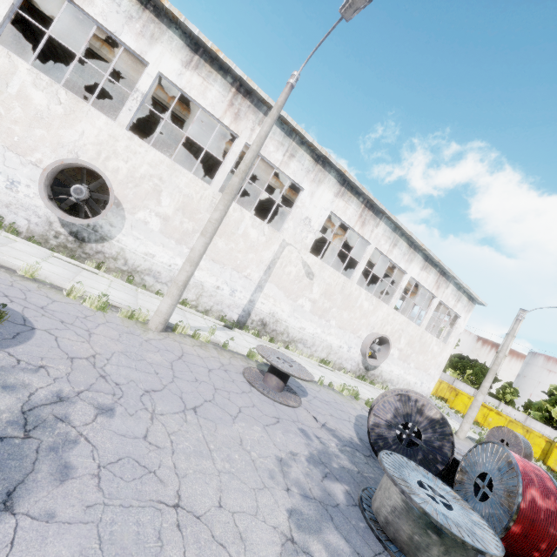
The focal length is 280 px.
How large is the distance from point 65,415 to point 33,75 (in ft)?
38.0

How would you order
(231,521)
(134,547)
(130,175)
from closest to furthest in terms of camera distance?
1. (134,547)
2. (231,521)
3. (130,175)

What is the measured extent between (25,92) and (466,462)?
17.4 m

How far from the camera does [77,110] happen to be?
32.7 feet

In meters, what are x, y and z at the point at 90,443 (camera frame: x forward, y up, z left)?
(3.45, -2.04, 2.33)

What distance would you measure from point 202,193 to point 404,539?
1241cm

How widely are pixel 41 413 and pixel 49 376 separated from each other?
867 mm

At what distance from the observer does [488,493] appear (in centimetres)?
617

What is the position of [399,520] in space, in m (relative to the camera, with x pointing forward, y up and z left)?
(4.57, -3.97, -1.99)

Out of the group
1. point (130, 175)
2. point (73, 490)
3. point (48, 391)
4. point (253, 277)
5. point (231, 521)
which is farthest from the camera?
point (253, 277)

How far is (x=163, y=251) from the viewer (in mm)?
12102

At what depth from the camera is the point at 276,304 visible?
15.1 meters

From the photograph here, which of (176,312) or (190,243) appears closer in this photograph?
(176,312)

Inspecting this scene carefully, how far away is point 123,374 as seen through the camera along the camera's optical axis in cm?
522

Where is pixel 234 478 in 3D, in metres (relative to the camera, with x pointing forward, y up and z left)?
(4.16, -2.98, 0.66)

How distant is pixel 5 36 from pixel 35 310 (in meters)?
29.2

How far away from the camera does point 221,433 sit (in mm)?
5043

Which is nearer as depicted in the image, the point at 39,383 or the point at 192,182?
the point at 39,383

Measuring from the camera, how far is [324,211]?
15.2 metres

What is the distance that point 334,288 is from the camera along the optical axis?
16.6 metres

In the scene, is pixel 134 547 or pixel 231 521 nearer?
pixel 134 547

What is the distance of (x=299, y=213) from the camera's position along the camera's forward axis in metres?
14.6

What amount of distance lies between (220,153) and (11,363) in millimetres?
21223
